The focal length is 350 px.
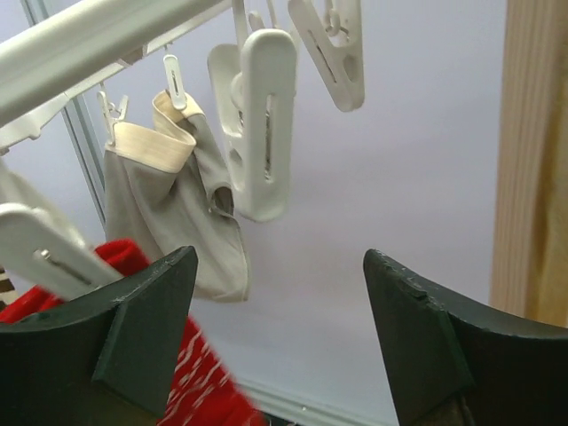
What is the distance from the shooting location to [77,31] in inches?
3.27

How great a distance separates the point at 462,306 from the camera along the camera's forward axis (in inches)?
3.45

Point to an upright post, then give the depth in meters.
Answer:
[532, 160], 0.120 meters

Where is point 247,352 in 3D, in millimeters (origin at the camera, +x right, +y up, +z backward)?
(-69, -247, -623)

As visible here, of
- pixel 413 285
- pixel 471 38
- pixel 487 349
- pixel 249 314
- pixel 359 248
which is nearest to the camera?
pixel 487 349

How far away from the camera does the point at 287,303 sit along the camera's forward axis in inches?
21.03

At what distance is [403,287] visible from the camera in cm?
10.4

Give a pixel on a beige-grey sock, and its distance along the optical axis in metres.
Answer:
[177,204], 0.356 metres

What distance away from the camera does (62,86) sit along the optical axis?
87 mm

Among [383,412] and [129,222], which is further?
[383,412]

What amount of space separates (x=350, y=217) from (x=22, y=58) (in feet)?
1.245

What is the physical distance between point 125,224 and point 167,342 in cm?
29.2

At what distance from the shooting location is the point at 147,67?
0.501m

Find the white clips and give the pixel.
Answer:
(262,124)

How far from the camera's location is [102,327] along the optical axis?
0.075 metres

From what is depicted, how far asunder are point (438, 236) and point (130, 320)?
1.194 feet

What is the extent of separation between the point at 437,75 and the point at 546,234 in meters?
0.261

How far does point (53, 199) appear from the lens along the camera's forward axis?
607mm

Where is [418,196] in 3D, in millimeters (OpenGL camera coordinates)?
(147, 22, -380)

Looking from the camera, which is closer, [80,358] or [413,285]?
[80,358]
